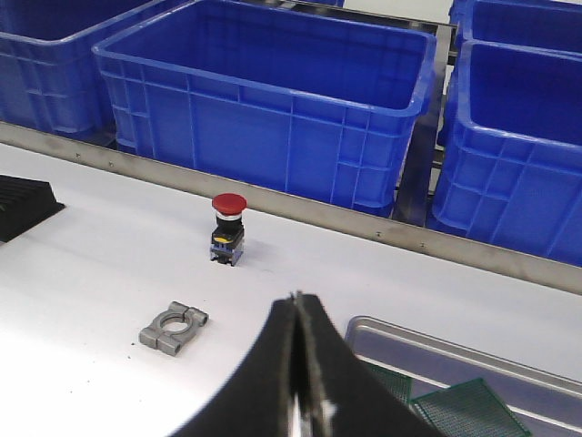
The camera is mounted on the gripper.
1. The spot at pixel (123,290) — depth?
462 millimetres
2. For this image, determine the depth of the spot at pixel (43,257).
496 millimetres
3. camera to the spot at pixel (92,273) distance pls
481 millimetres
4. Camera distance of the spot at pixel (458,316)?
484 millimetres
